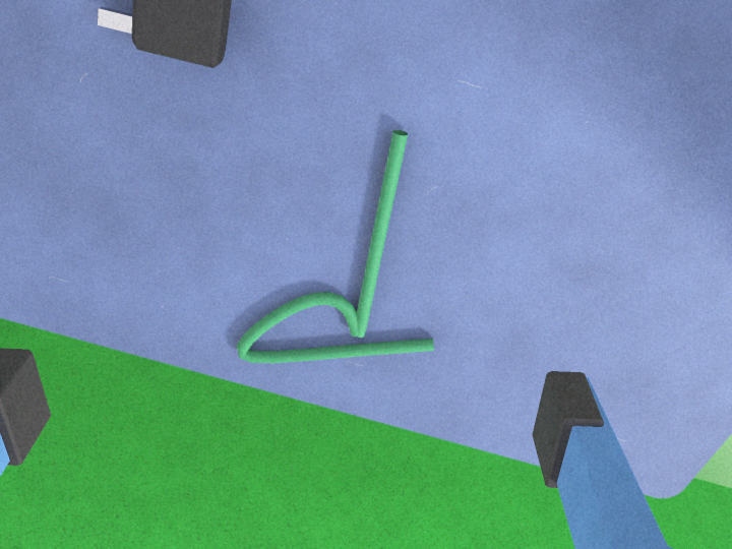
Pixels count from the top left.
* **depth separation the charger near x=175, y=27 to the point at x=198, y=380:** 563 mm
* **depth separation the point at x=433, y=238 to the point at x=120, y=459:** 374 mm
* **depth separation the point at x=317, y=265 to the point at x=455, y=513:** 448 mm
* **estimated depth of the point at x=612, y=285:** 319 mm
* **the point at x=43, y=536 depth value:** 592 mm
